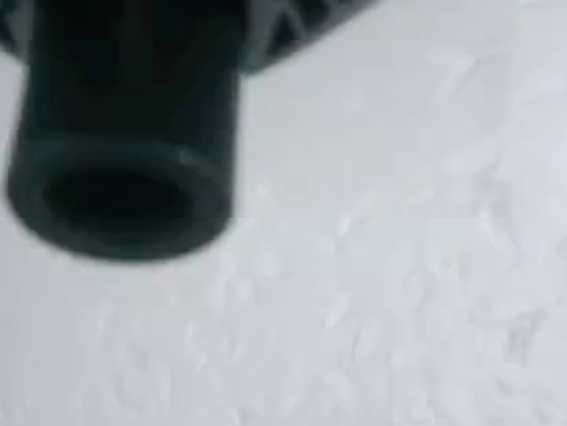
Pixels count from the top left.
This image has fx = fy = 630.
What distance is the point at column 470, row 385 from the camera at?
0.289 metres

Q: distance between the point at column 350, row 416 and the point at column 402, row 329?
0.048 metres

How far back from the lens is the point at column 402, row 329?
0.285 metres

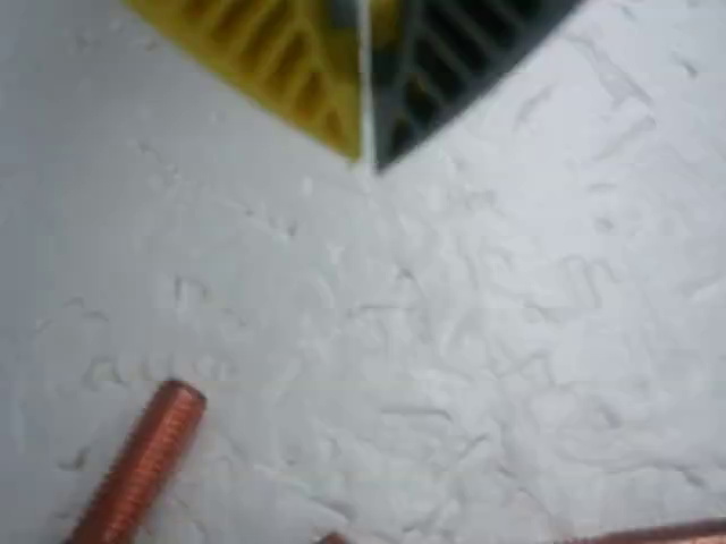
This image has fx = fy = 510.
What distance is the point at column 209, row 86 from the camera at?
0.178 metres

